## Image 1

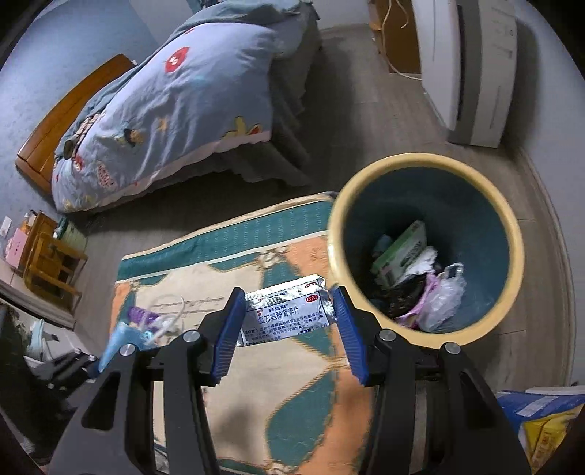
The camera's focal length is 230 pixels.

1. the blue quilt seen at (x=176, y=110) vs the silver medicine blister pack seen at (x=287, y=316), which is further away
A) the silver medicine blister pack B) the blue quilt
B)
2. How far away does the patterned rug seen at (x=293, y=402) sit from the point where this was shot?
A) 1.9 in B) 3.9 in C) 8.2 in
C)
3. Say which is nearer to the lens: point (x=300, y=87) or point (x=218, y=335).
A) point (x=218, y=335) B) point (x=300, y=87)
A)
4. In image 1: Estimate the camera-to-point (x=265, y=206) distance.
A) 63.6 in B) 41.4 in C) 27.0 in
C)
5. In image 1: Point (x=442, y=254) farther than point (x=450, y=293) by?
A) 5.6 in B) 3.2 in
B)
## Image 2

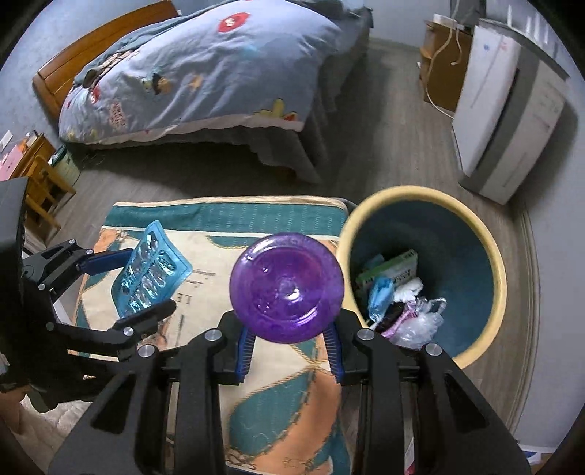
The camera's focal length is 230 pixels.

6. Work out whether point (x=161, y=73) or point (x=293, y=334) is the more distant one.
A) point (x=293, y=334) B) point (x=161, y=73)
B)
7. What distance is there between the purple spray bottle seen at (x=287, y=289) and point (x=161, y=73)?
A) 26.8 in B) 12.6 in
A)
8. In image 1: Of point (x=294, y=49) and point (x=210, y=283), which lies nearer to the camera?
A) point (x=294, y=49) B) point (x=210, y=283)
B)
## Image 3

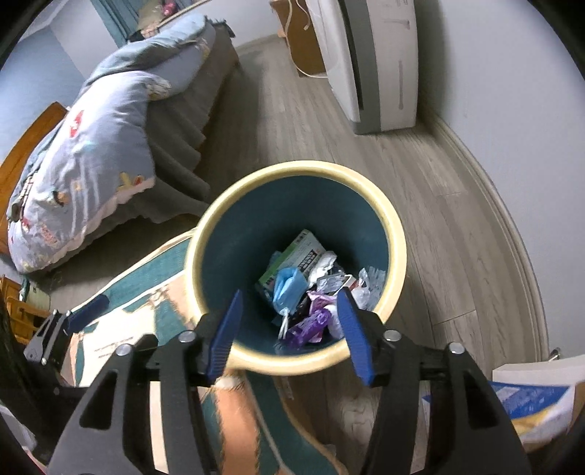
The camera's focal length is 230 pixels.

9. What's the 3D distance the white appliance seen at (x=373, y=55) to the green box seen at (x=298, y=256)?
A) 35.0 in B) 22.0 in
B)
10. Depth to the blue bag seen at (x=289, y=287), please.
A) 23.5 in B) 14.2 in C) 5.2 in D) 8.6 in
B)
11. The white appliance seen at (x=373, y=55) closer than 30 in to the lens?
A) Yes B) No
A)
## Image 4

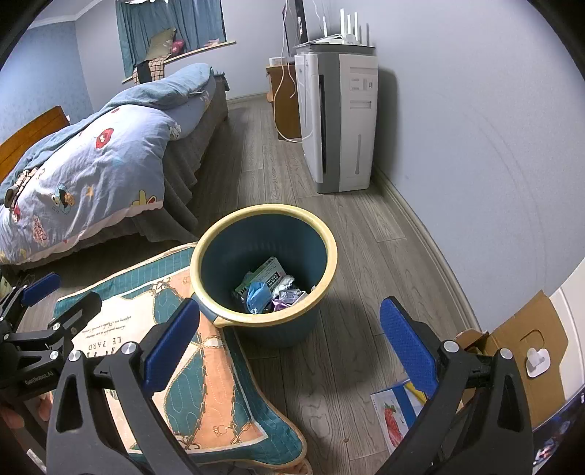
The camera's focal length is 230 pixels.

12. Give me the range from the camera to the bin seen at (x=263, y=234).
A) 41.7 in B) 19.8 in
B)
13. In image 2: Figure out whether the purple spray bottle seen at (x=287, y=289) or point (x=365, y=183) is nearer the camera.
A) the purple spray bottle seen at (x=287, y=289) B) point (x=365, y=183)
A)
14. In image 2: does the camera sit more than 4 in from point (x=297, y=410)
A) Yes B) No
A)
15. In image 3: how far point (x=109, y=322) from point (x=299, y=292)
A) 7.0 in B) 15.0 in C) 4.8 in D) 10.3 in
B)
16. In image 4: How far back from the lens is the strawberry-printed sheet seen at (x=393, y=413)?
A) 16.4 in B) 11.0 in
B)
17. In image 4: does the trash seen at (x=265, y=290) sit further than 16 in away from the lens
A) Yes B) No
A)
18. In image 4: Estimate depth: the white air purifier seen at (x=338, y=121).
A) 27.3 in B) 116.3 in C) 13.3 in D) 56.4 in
A)
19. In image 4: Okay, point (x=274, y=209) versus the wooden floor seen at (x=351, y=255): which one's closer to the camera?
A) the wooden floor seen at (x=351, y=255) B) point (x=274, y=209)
B)
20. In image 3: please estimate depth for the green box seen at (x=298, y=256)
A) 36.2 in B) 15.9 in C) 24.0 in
B)
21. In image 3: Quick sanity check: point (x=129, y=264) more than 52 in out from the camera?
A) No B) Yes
A)
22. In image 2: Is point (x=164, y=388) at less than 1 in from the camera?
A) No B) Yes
A)
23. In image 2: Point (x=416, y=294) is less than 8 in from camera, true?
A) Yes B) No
B)
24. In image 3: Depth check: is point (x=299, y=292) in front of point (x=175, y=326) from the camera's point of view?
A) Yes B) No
B)
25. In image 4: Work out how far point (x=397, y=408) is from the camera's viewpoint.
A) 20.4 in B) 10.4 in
B)
